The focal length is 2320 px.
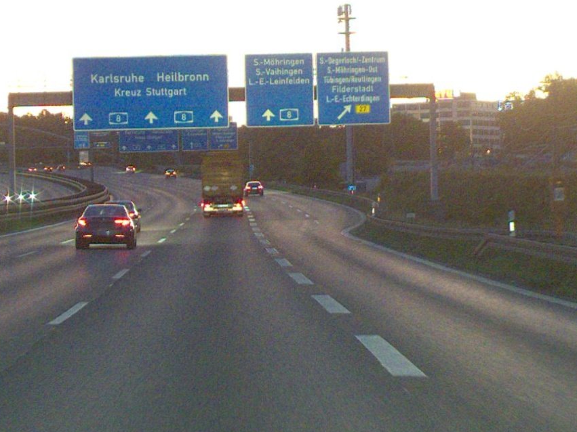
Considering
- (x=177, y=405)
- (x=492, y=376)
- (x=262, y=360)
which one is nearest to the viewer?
(x=177, y=405)

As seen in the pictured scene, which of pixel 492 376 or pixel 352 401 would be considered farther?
pixel 492 376

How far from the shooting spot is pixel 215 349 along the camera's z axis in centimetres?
2352

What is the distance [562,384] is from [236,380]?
271cm

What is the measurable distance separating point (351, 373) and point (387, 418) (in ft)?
13.5

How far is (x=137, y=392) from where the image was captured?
18084 mm

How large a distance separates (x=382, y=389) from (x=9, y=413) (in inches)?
137

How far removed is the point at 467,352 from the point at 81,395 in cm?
617

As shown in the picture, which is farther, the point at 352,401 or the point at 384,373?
the point at 384,373

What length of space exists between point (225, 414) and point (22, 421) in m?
1.61

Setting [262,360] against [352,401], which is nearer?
[352,401]

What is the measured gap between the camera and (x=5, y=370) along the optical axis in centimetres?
2033

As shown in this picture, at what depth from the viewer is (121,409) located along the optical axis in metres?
16.6

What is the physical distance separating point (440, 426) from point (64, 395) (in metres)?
3.54

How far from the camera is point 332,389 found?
18.5 meters

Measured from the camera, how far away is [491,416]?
16.3m

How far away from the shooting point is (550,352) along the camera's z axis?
23312 mm

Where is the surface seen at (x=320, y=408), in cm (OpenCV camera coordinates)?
(23, 139, 1685)

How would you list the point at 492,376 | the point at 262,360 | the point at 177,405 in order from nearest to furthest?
the point at 177,405 → the point at 492,376 → the point at 262,360

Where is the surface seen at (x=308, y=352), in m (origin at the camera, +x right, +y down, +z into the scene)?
(0.20, 1.33, 22.89)

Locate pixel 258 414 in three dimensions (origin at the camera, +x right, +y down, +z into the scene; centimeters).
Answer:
(-21, 140, 1649)

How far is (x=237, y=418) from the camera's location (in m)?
16.1

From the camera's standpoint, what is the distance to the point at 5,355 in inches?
880
